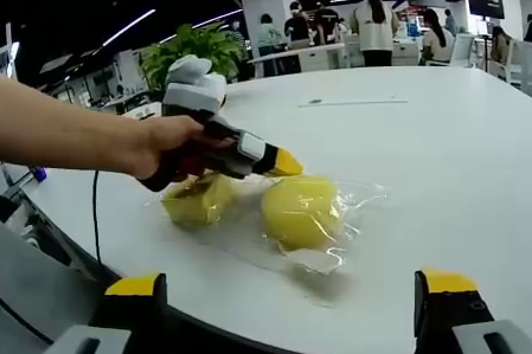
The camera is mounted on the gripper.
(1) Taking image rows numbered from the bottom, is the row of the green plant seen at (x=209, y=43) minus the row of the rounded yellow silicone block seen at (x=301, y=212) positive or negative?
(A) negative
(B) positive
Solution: B
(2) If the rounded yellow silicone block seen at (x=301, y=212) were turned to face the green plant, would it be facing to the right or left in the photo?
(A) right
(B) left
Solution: B
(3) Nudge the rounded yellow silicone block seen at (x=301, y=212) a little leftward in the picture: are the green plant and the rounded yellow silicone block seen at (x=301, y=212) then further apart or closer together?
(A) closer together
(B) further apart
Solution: A
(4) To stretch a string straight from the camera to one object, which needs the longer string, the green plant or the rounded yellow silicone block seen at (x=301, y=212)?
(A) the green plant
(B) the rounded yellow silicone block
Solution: A
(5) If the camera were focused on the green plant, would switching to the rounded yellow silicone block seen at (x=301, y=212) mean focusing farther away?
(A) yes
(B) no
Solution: B
